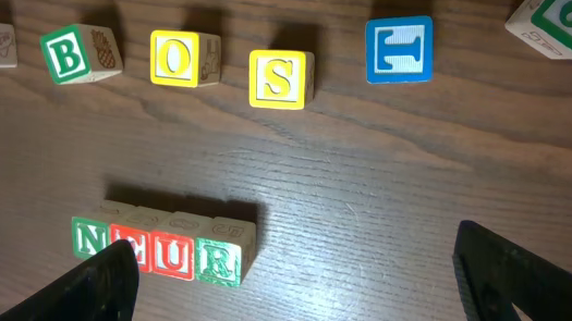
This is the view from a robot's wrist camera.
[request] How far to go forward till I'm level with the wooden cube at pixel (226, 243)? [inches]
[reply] Around 3.6 in
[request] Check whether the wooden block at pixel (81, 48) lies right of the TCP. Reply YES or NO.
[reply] NO
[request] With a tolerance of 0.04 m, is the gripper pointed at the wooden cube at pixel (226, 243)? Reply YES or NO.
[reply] NO
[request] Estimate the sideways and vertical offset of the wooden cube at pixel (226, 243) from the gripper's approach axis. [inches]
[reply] 1.4 in to the left / 3.0 in down
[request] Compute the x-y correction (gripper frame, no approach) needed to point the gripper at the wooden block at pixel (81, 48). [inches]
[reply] 4.8 in to the left / 1.2 in up
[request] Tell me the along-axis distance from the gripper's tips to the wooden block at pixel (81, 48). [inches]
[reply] Around 5.4 in
